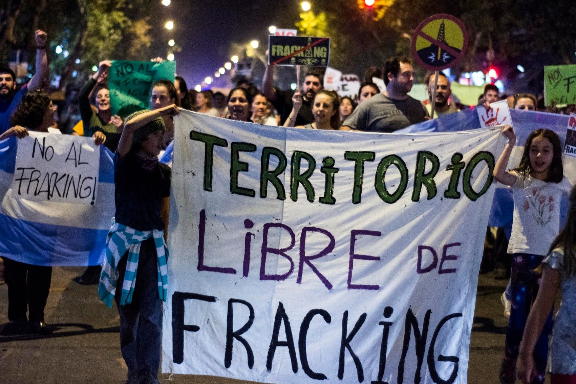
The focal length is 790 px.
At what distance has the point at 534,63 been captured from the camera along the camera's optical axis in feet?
125

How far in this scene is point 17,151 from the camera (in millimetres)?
6926

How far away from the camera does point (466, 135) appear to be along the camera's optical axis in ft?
16.8

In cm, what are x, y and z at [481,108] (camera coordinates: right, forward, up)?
(152, 625, 65)

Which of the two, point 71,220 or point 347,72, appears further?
point 347,72

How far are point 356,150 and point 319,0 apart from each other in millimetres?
54872

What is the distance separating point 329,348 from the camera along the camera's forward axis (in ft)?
16.3

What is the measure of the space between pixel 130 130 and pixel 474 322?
413cm

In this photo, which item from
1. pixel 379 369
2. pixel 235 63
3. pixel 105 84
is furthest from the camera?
pixel 235 63

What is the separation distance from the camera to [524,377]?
368 cm

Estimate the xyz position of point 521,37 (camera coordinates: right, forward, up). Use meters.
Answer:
(8.96, 30.36, 5.93)

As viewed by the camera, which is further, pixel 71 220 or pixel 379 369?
pixel 71 220

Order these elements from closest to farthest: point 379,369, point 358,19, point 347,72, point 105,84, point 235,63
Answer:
point 379,369, point 105,84, point 235,63, point 358,19, point 347,72

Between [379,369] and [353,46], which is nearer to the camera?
[379,369]

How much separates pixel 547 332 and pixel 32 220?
4.36 meters

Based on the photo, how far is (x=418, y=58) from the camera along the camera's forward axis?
7.45 m

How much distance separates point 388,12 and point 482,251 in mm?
27774

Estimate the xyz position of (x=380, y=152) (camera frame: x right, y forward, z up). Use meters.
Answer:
(0.59, 5.08, 0.25)

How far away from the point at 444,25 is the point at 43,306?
433 cm

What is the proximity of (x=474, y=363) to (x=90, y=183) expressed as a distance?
143 inches

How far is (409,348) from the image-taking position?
497 cm

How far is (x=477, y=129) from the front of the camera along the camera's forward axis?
5.15 m

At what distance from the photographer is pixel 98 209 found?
23.4 feet
